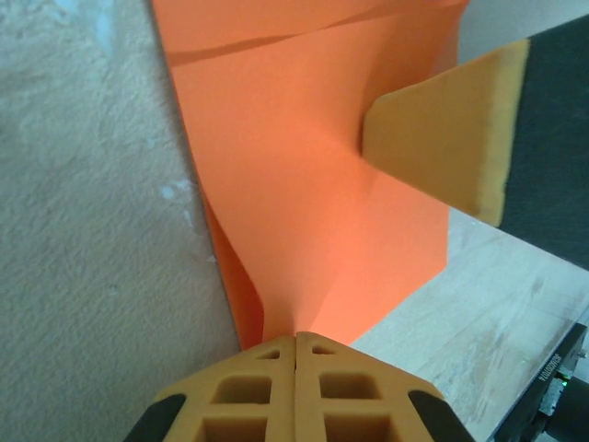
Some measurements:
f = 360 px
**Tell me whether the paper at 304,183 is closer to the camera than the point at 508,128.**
no

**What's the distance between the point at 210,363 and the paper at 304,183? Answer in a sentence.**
I'd say 5.0 cm.

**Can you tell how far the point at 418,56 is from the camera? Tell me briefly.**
Maybe 10.5 cm.

